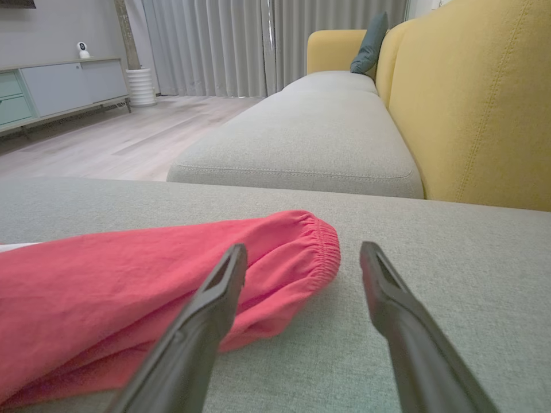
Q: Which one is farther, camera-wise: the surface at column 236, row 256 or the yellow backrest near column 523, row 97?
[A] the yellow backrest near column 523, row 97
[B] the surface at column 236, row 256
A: [A] the yellow backrest near column 523, row 97
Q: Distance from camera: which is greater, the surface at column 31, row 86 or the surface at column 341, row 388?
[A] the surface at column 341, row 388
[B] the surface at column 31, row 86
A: [B] the surface at column 31, row 86
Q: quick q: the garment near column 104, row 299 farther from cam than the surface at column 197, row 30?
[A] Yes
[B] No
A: [B] No
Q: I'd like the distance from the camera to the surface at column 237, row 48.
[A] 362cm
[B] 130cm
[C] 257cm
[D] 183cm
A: [A] 362cm
